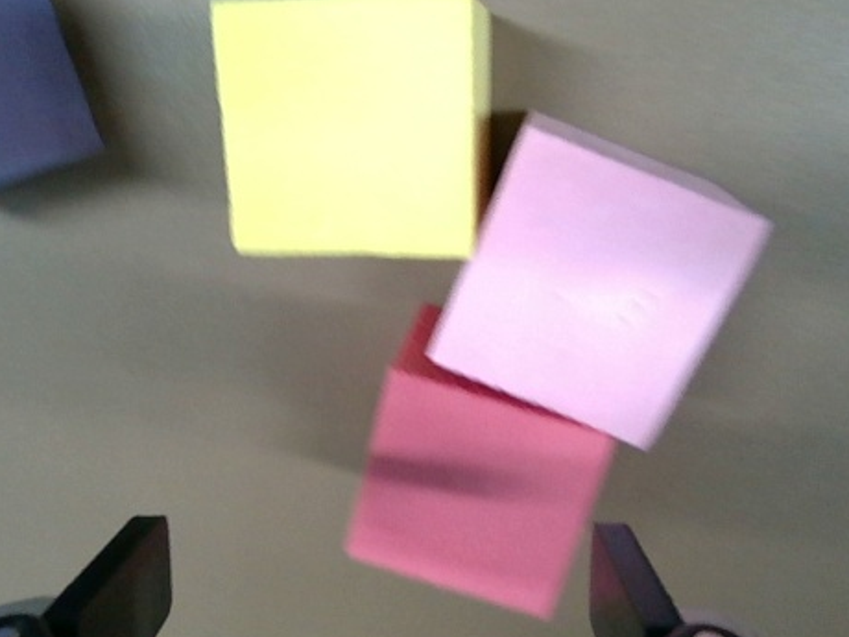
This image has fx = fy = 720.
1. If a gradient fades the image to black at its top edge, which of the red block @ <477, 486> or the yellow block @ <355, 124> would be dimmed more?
the yellow block
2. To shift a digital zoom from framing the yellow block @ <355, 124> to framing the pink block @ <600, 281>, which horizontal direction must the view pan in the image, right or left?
right
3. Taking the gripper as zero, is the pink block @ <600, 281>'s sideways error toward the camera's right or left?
right
